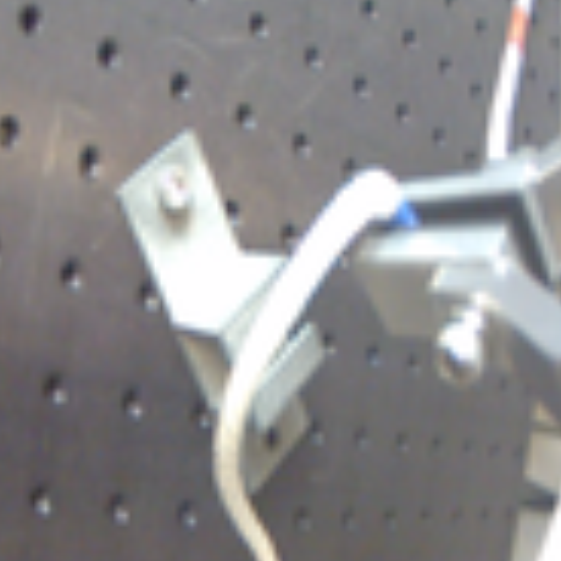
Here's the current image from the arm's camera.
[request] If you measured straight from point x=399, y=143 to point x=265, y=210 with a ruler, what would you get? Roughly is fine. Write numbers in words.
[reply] Seven centimetres
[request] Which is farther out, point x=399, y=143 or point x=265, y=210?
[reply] Point x=399, y=143
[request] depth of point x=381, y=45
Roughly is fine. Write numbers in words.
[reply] Twenty-four centimetres
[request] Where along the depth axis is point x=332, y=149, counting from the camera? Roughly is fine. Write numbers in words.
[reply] Twenty-two centimetres
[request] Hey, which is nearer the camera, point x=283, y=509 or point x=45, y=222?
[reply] Point x=45, y=222
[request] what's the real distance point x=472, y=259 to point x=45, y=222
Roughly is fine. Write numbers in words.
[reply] Eleven centimetres
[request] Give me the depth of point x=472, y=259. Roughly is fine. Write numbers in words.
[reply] Eleven centimetres
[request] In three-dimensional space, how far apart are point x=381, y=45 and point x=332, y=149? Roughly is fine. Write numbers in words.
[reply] Four centimetres
